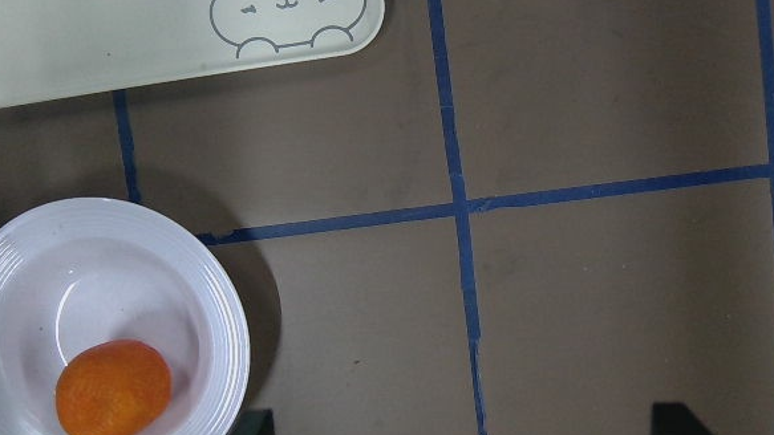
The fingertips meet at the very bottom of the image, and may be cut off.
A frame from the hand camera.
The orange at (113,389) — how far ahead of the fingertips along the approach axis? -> Looks like 0.252 metres.
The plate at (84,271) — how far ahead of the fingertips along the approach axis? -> Looks like 0.307 metres.
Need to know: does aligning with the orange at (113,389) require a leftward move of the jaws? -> Yes
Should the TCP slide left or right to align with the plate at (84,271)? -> I'm going with left.
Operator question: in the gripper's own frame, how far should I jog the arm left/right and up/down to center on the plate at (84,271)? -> The sideways and vertical offset from the gripper's axis to the plate at (84,271) is 0.263 metres to the left and 0.033 metres down.
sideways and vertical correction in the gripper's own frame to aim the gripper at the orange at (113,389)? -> Move 0.218 metres to the left and 0.102 metres down.
